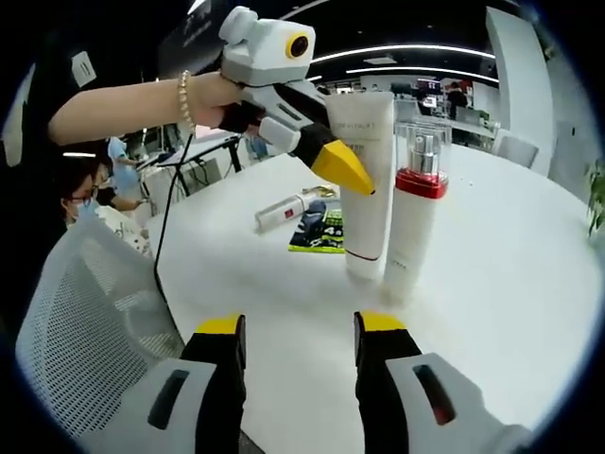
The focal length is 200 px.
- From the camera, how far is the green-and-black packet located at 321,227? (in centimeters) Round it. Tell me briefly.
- Measured from the camera, the green-and-black packet located at 321,227 is 31 centimeters away.
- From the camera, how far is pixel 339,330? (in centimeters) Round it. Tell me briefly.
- Measured from the camera, pixel 339,330 is 17 centimeters away.
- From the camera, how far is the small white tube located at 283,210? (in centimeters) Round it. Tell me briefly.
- Measured from the camera, the small white tube located at 283,210 is 33 centimeters away.
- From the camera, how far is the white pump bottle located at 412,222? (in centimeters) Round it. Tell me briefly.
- Measured from the camera, the white pump bottle located at 412,222 is 13 centimeters away.
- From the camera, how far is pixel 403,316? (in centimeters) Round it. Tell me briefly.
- Measured from the camera, pixel 403,316 is 16 centimeters away.
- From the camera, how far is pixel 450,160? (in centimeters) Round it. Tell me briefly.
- Measured from the camera, pixel 450,160 is 51 centimeters away.
